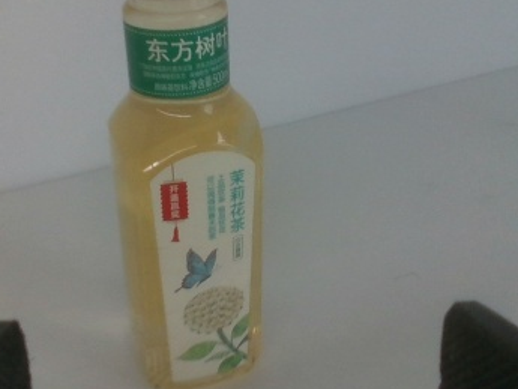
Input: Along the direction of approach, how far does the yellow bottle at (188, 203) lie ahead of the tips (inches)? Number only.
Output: 6.1
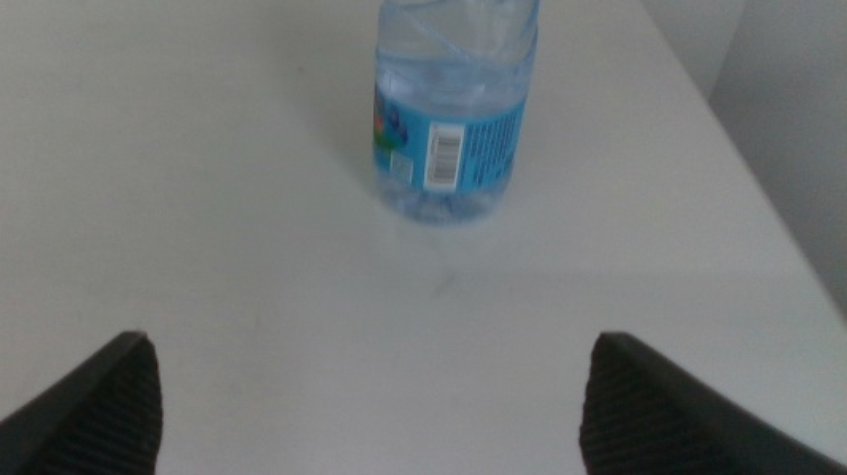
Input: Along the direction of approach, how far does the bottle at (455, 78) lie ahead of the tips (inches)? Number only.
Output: 6.5
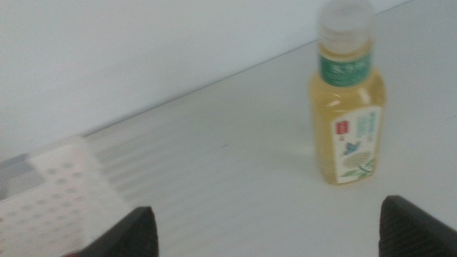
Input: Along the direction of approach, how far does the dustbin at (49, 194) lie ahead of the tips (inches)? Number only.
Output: 8.9
